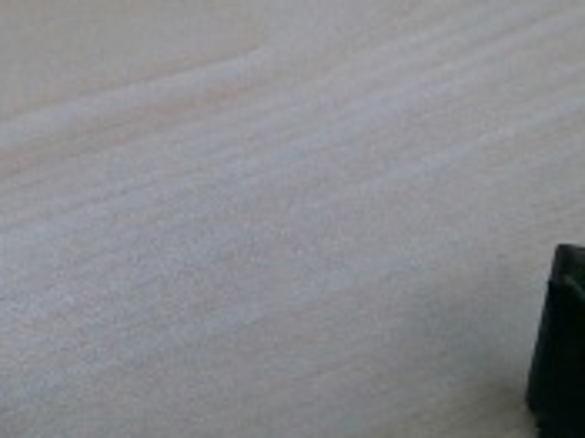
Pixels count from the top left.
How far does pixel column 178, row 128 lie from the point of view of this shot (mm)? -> About 122 mm.
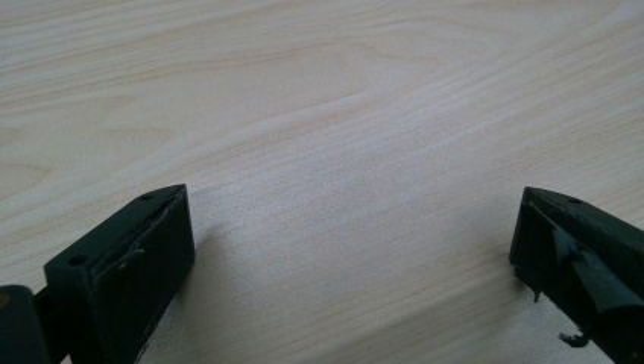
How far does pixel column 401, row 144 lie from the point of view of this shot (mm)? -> About 117 mm.
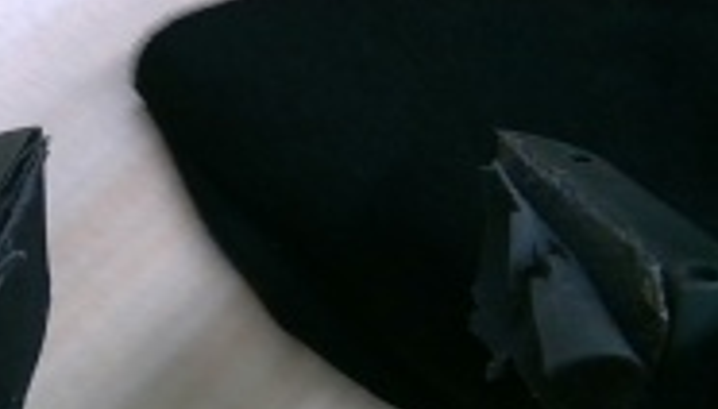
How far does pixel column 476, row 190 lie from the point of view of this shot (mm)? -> About 147 mm.
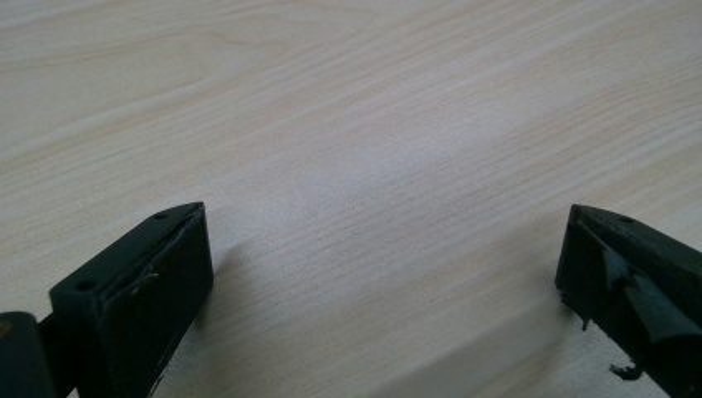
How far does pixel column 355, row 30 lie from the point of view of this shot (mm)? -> About 143 mm.
